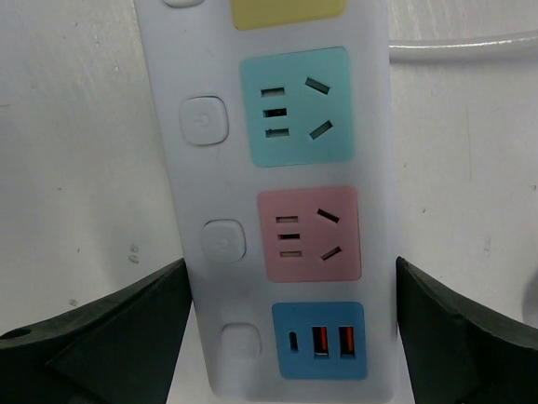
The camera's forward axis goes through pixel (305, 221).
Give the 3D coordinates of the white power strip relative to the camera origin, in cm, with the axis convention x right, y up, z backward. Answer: (-1.0, 3.9, -11.4)
